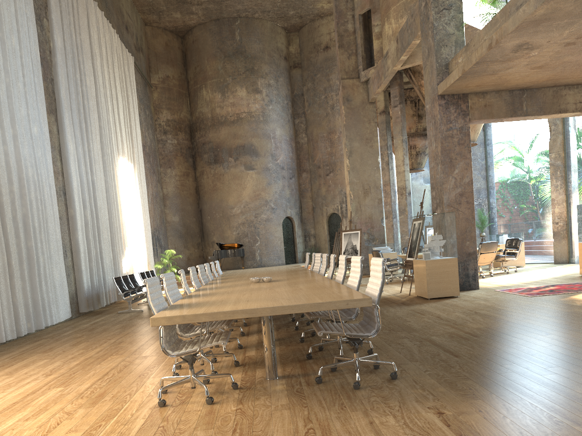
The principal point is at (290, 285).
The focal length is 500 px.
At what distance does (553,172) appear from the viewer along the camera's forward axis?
14410 millimetres

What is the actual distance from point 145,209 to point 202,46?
9.43 m

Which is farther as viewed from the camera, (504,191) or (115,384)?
(504,191)

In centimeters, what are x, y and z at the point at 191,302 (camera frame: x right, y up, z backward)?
(-88, -15, -445)

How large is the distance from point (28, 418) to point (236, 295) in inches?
78.7

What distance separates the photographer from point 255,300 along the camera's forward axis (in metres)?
4.12

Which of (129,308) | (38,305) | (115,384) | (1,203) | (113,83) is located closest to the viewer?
(115,384)

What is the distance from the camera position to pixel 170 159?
907 inches

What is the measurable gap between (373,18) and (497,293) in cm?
1077

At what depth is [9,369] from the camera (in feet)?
19.7

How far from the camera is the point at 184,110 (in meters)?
23.8

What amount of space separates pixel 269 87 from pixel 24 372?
20.0 m

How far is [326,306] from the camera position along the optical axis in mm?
3615

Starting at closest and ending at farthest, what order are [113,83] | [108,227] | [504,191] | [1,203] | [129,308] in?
1. [1,203]
2. [129,308]
3. [108,227]
4. [113,83]
5. [504,191]

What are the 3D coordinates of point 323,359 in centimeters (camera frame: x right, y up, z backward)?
(33, -76, -514)

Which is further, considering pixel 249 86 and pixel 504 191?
pixel 504 191

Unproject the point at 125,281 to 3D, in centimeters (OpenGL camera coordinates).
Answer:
(-404, 9, -1221)

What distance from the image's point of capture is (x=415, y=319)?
7.04 m

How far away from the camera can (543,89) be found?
979cm

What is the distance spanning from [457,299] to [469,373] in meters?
4.88

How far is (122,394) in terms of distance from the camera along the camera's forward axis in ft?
14.6

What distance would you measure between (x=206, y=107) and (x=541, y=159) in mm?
22288

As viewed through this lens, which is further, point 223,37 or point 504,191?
point 504,191
